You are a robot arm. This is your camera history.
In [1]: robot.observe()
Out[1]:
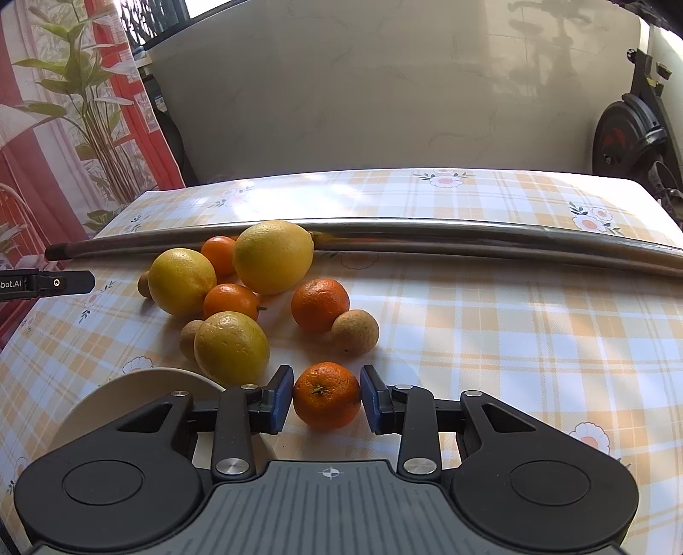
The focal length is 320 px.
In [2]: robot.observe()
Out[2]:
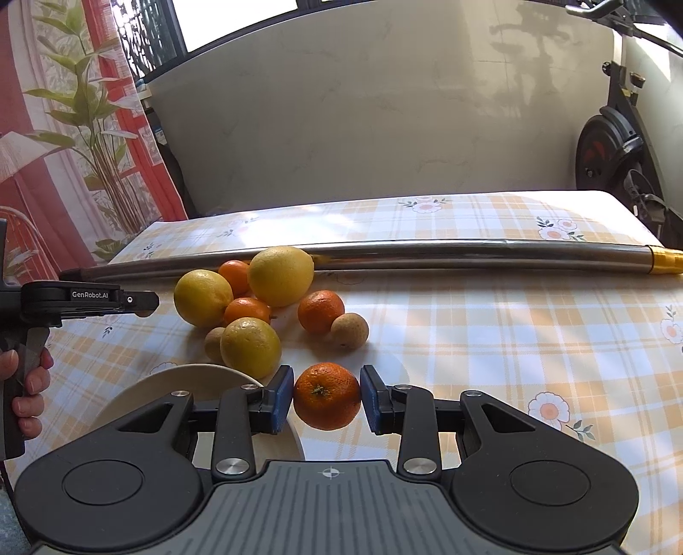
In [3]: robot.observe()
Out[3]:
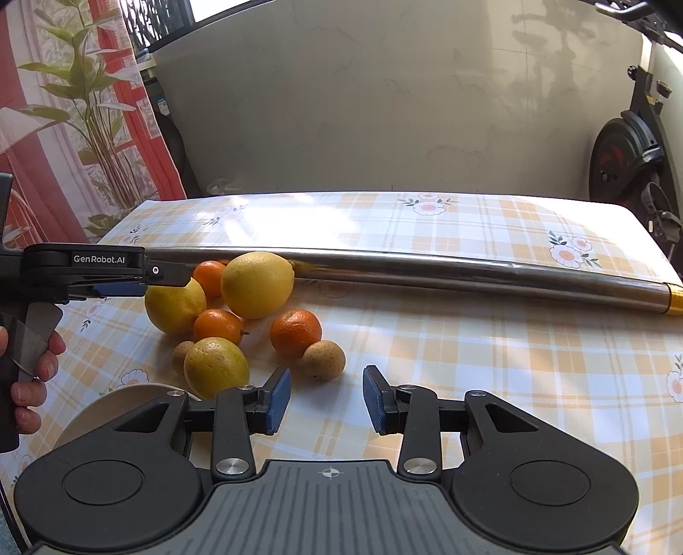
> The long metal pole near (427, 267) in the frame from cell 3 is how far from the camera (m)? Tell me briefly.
The depth is 0.248 m.
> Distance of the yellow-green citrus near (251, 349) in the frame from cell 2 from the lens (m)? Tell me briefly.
Roughly 0.222 m from the viewpoint.
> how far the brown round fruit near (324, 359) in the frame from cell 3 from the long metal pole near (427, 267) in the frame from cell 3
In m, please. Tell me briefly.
About 0.112 m apart.
